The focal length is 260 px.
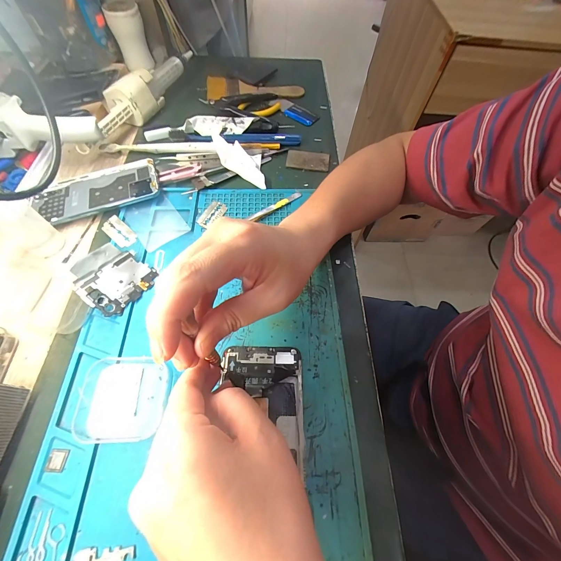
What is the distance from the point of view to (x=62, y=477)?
197 millimetres

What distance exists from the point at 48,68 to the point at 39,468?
584 millimetres

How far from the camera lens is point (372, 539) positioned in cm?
19.2

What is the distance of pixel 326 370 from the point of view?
0.800 ft

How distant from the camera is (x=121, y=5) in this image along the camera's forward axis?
1.406 ft

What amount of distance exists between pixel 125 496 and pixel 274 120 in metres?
0.471

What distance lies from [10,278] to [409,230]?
134.1 cm

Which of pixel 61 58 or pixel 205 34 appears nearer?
pixel 61 58

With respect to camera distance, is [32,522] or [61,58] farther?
[61,58]

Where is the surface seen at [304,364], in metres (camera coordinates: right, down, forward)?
(0.022, 0.078, 0.245)

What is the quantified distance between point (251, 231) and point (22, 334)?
265 mm

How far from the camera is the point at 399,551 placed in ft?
0.624

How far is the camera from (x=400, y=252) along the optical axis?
123.4cm

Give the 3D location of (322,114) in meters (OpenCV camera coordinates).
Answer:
(0.070, -0.273, 0.434)

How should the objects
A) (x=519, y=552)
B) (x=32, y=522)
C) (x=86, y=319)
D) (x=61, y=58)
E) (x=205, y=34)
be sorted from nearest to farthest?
(x=32, y=522)
(x=86, y=319)
(x=519, y=552)
(x=61, y=58)
(x=205, y=34)

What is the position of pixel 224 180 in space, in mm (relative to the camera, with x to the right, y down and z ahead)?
(-74, -134, 353)

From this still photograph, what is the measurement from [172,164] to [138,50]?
264 mm

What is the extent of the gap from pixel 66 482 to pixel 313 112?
535 mm

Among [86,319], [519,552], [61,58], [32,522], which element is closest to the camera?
[32,522]

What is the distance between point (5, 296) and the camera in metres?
0.272

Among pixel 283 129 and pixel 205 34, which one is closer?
pixel 283 129

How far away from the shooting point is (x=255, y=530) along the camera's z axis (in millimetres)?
106

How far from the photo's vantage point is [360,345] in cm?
25.9
